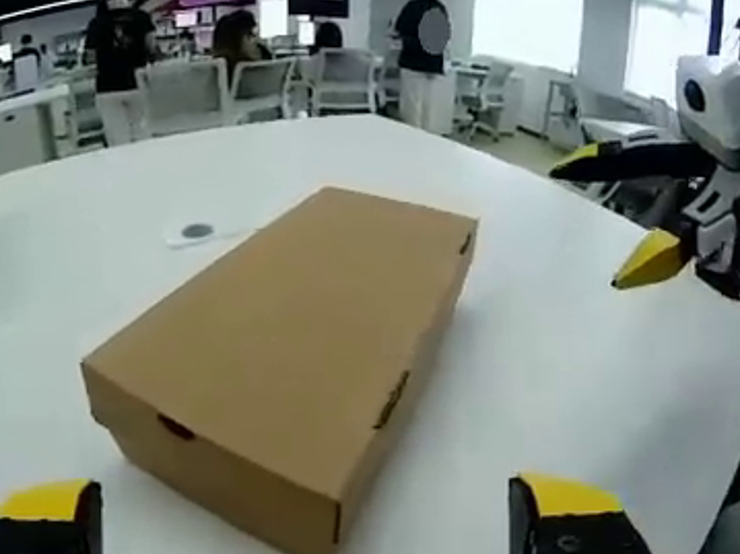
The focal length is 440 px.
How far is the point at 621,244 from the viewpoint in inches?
23.95

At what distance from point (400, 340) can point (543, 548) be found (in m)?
0.159

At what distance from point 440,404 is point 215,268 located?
18.9 cm

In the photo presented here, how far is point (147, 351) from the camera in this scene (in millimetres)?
204

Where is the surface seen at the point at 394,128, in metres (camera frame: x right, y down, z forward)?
(0.071, -0.384, 1.089)

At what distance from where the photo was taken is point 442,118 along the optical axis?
4.019 m

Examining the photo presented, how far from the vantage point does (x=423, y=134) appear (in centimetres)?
105.5

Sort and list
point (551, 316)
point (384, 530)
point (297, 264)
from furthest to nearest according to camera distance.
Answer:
point (551, 316), point (297, 264), point (384, 530)

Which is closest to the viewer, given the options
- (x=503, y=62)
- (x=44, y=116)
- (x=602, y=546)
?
(x=602, y=546)

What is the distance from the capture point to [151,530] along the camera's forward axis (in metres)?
0.199

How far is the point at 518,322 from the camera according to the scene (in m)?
0.413

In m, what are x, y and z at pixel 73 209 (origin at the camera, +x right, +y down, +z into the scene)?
(-0.463, -0.114, 0.568)

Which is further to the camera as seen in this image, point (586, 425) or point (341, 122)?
point (341, 122)

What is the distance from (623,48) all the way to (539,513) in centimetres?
525.9

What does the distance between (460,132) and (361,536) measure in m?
4.776

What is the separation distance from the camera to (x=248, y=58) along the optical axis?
2268mm

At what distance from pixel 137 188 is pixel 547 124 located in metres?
5.041

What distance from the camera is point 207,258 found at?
465 mm

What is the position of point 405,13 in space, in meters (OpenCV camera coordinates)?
(0.359, -2.173, 3.138)

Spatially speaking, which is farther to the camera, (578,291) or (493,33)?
(493,33)

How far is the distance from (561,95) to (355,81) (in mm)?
2696

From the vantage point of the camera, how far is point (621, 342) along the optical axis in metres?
0.398

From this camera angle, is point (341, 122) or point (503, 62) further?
point (503, 62)
